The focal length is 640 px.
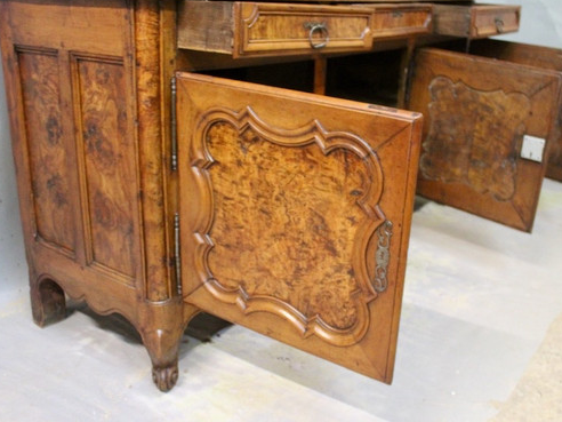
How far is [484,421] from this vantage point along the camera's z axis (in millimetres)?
1498

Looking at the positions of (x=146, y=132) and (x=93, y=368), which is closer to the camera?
(x=146, y=132)

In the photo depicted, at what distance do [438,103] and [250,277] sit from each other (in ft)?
3.84

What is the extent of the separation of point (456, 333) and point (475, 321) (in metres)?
0.10

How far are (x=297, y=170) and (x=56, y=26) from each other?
0.65 m

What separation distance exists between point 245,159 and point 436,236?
55.8 inches

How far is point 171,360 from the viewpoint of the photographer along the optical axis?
60.7 inches

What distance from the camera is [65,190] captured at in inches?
61.9

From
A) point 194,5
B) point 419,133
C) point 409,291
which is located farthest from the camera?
point 409,291

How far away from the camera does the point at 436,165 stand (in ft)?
7.47

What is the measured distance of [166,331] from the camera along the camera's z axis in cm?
151

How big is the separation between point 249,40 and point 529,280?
139 centimetres

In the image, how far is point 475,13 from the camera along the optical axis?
2.11m

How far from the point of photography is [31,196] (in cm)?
166

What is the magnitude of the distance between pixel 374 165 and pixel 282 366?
0.75 m

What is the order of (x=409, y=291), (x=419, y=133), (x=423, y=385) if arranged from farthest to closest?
(x=409, y=291) > (x=423, y=385) > (x=419, y=133)

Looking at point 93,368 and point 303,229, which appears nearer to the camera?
point 303,229

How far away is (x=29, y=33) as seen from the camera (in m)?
1.48

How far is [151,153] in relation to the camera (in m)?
1.37

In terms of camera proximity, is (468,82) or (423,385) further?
(468,82)

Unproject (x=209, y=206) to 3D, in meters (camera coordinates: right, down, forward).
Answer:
(-0.15, -0.01, 1.36)

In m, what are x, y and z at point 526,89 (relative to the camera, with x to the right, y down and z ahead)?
(0.74, -0.37, 1.97)

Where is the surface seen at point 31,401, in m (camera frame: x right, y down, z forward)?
(-0.58, 0.45, 1.50)
